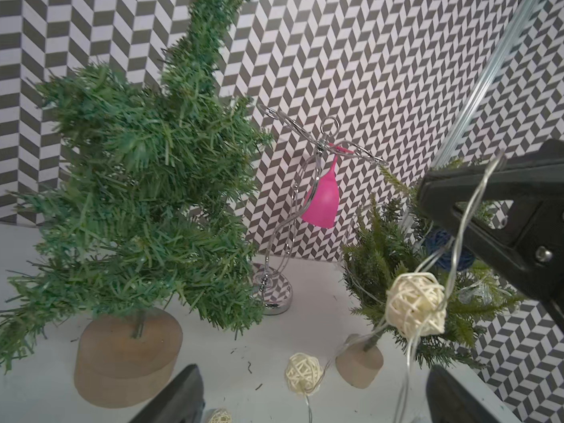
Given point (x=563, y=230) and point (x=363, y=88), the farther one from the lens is point (x=363, y=88).
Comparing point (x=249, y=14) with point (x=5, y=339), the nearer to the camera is point (x=5, y=339).
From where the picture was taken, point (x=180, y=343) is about 37.0cm away.
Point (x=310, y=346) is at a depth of 51.3cm.
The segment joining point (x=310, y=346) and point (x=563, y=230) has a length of 46.3cm.
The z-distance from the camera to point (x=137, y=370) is 32.0cm.
